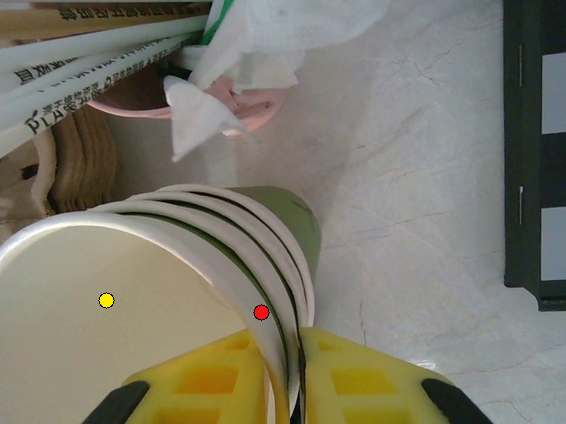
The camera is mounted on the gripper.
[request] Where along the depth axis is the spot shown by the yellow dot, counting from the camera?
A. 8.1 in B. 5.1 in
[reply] B.
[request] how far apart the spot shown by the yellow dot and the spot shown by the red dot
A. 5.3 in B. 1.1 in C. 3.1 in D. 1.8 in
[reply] C.
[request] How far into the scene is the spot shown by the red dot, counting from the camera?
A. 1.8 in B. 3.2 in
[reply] B.
